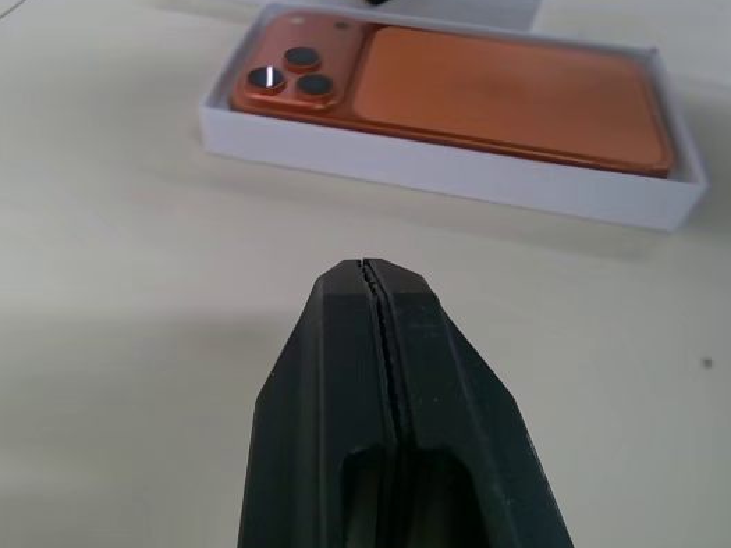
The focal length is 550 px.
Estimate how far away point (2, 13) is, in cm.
25.7
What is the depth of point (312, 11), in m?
0.22
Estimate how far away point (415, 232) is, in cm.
17.3
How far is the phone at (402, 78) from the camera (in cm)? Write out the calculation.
Real size: about 14.6 cm
Edges: (250, 54), (660, 120)
Apparent size = sqrt((660 - 250)^2 + (120 - 54)^2) = 415 px
Depth = focal length * real size / apparent size = 550 * 14.6 / 415 = 19.3 cm
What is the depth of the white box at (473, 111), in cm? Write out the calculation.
Real size: about 16.4 cm
Edges: (221, 72), (695, 146)
Apparent size = sqrt((695 - 221)^2 + (146 - 72)^2) = 480 px
Depth = focal length * real size / apparent size = 550 * 16.4 / 480 = 18.8 cm
